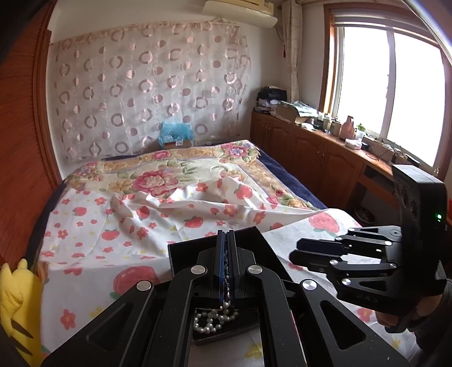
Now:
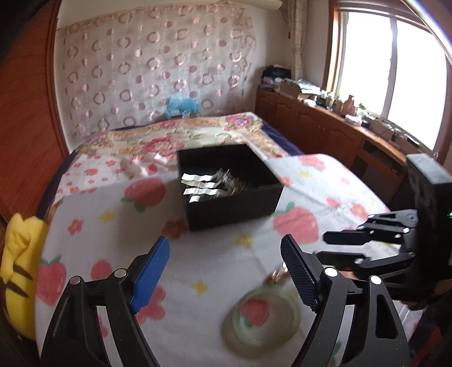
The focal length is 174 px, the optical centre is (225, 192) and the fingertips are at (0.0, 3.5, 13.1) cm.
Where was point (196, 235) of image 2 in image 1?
[202, 347]
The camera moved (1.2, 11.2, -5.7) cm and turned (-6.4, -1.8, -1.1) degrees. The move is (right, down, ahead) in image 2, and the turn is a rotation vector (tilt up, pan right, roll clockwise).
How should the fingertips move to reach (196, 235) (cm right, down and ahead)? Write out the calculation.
Match in image 1: (202, 347)
Lens distortion: too large to triangulate
Depth ≈ 22.0 cm
Right of the camera ≈ -3.8 cm
Down from the camera ≈ 5.6 cm
From the fingertips = (right, down, depth) − fingertips = (-3.8, 5.6, 22.0) − (0.0, 3.5, 13.1) = (-3.8, 2.1, 8.9) cm
Between the fingers? no
